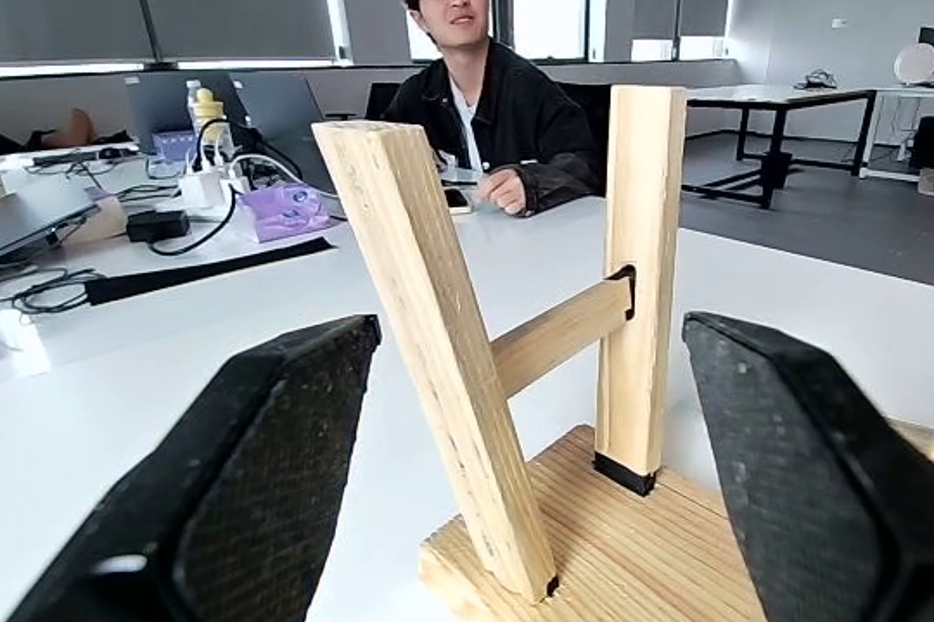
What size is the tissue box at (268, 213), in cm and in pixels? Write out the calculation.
Real size ≈ 14.6 cm
Endpoints: (235, 220), (322, 203)
Apparent size = √((322 − 235)² + (220 − 203)²) = 89 px
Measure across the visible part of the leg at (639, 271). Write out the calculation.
Real size ≈ 20.5 cm
Endpoints: (628, 485), (649, 87)
Apparent size = √((649 − 628)² + (485 − 87)²) = 399 px
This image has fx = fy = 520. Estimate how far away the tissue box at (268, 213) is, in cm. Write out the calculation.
Depth = focal length × real size / apparent size = 520 × 14.6 / 89 = 85.3 cm
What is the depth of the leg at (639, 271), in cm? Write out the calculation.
Depth = focal length × real size / apparent size = 520 × 20.5 / 399 = 26.7 cm
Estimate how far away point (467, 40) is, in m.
1.033
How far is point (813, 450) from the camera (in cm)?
6.0
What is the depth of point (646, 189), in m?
0.251
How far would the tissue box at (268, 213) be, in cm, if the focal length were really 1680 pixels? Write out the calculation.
Depth = focal length × real size / apparent size = 1680 × 14.6 / 89 = 275.6 cm
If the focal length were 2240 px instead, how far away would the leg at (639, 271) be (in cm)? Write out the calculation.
Depth = focal length × real size / apparent size = 2240 × 20.5 / 399 = 115.1 cm
